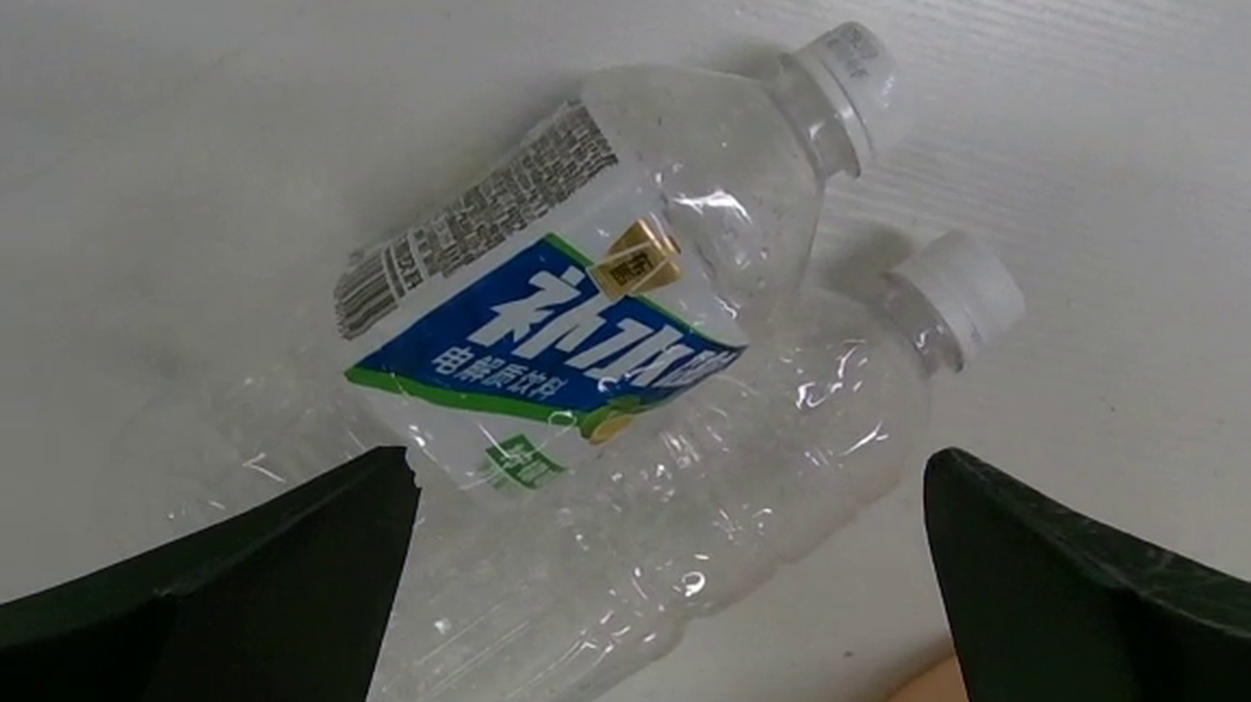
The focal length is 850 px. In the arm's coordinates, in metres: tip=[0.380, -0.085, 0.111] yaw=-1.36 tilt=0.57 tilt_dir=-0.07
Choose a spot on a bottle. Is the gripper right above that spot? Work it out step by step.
Bottle: at (614, 263)
Where the gripper would land: (645, 397)
Gap right in the image ≈ -0.006 m
Gap up in the image ≈ 0.030 m
Image right, in the arm's axes = (cos(yaw), sin(yaw)) = (cos(-1.36), sin(-1.36)) = (0.209, -0.978)
Image up, in the arm's axes = (-sin(yaw), cos(yaw)) = (0.978, 0.209)
Move = gap right × image right + gap up × image up = -0.006 × (0.209, -0.978) + 0.030 × (0.978, 0.209) = (0.028, 0.012) m
Goal = tip + move = (0.380, -0.085) + (0.028, 0.012) = (0.408, -0.073) m
Length of the move = √(0.028² + 0.012²) = 0.030 m
Lined up (within 0.02 m)? 0.030 ≥ 0.02, so no
